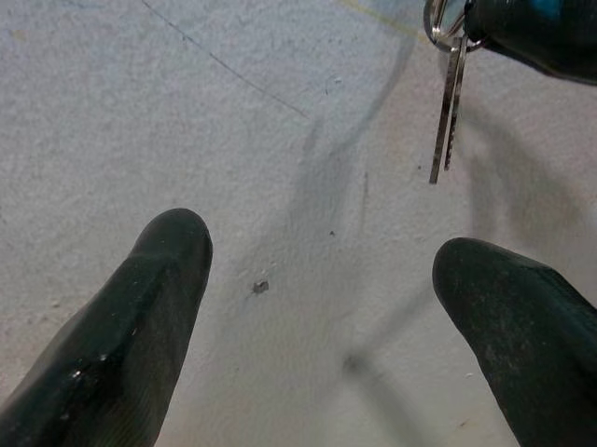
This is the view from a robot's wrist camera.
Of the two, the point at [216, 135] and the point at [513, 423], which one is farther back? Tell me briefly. I'd go with the point at [216, 135].
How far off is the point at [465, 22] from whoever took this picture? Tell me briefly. I'd say 147 mm.
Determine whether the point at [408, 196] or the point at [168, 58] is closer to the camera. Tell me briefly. The point at [168, 58] is the nearer one.
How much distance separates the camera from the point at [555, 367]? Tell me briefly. Its depth is about 64 mm.
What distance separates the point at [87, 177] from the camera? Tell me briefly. Looks like 139 mm.
